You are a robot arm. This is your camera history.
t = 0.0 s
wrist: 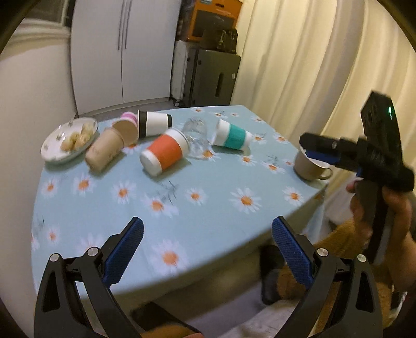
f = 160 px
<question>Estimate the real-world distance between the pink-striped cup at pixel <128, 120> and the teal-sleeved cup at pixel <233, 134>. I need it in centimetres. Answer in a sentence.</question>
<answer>It comes to 25.7 centimeters.</answer>
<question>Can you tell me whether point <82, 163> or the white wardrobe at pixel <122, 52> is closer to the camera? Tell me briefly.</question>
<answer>Should be point <82, 163>.</answer>
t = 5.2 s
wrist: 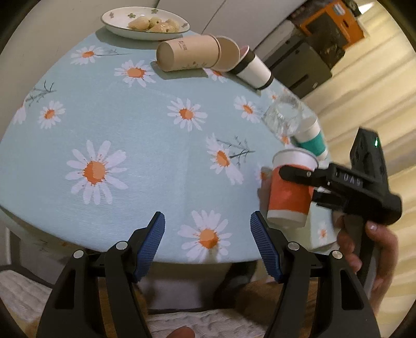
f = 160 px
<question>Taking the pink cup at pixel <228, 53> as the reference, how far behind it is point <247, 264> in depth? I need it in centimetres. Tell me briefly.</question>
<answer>Just about 34.7 centimeters.</answer>
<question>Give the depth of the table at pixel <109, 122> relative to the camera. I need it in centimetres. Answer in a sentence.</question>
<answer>The depth is 14.5 centimeters.</answer>
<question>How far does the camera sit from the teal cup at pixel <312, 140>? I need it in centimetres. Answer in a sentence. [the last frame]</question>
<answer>That's 29.2 centimeters.</answer>
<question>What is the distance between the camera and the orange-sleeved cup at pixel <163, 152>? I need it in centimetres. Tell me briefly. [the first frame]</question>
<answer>About 29.6 centimeters.</answer>
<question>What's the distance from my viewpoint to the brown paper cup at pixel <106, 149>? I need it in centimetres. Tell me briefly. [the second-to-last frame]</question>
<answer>28.0 centimeters from the camera.</answer>
